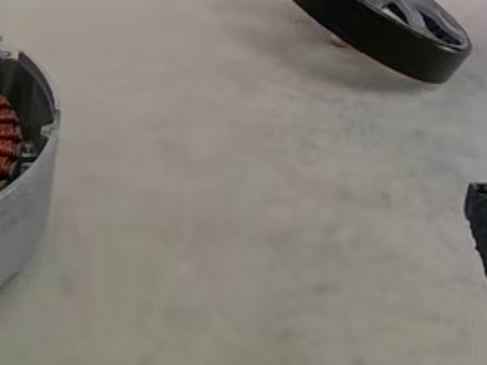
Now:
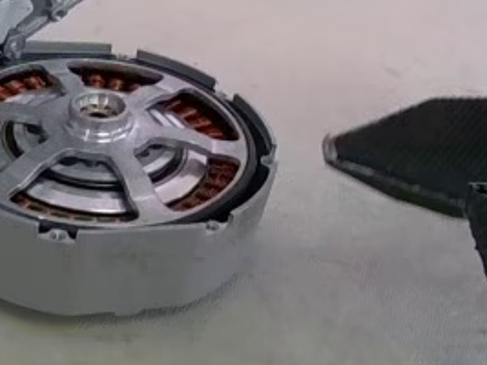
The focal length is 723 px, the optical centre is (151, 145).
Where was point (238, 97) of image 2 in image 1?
[22, 55]
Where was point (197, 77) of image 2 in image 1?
out of view
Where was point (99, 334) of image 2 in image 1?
out of view
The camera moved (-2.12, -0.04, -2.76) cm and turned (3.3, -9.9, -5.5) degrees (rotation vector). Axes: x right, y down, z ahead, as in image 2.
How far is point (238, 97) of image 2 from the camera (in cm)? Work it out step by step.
Match in image 1: (22, 55)
Lens distortion: small
Without the rotation = (22, 55) rotated by (-3.3, 9.9, 5.5) degrees = (155, 92)
Parallax in x = 155 - 238 = -83 px
Pixels from centre = 155 - 151 = 4 px
Depth = (focal length * move right - pixels from centre * move ahead) / parallax = (723 * (-2.12) - 4 * (-2.76)) / (-83) = (-1532.76 - (-11.04)) / (-83) = -1521.72 / (-83) = 18.3 cm
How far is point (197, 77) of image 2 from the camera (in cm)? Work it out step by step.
Match in image 1: out of view, so can't triangulate
Depth by eye ≈ 18.7 cm
